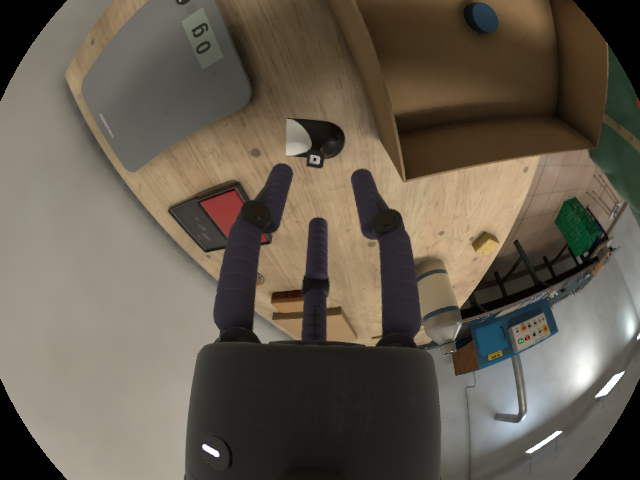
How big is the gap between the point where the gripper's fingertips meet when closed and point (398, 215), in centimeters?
5.7

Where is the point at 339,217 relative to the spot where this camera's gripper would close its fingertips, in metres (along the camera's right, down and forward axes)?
(0.027, -0.009, 0.163)

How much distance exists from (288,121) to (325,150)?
5.0 centimetres

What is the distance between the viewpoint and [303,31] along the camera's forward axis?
11.8cm

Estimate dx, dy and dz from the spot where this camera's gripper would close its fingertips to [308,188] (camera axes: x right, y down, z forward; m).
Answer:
(-0.015, -0.041, 0.126)

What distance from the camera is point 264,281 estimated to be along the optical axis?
432mm

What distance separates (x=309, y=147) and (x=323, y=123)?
0.029 meters

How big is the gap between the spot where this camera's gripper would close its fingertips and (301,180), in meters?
0.129

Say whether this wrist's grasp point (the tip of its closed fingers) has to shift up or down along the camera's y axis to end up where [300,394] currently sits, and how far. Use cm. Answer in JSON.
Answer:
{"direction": "down", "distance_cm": 5.0}

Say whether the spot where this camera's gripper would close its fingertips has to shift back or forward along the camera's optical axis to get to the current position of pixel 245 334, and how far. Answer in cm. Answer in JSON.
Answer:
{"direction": "back", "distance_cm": 7.4}

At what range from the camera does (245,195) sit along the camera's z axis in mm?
253

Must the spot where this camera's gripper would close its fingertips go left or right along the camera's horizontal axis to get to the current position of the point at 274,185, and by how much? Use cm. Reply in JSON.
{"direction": "left", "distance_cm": 2.3}

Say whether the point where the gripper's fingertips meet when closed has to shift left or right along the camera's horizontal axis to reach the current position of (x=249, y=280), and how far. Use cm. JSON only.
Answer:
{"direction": "left", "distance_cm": 2.4}

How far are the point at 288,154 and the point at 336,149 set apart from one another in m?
0.054

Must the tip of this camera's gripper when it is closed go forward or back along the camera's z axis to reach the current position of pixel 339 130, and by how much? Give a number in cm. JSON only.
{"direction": "forward", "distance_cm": 6.4}

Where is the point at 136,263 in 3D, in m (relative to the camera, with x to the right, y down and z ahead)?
(-0.302, 0.039, 0.251)

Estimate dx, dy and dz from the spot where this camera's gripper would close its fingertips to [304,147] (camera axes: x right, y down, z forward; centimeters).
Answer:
(-1.6, -7.4, 7.6)

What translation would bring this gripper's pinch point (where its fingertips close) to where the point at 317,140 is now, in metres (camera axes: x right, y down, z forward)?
(-0.003, -0.074, 0.060)

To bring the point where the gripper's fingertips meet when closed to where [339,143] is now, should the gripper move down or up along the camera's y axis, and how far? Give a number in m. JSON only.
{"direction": "up", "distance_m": 0.076}

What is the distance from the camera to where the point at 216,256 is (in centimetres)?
36.7
